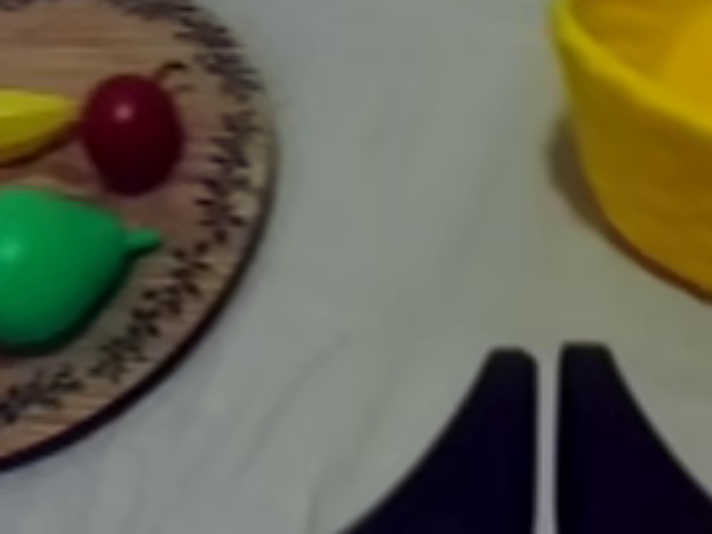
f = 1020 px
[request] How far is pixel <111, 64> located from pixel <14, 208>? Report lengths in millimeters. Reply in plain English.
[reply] The actual distance between pixel <111, 64> and pixel <14, 208> is close to 142 millimeters.
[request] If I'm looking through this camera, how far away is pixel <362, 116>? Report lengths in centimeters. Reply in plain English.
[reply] Along the camera's viewing axis, pixel <362, 116> is 48.2 centimeters out.
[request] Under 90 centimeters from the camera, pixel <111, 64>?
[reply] Yes.
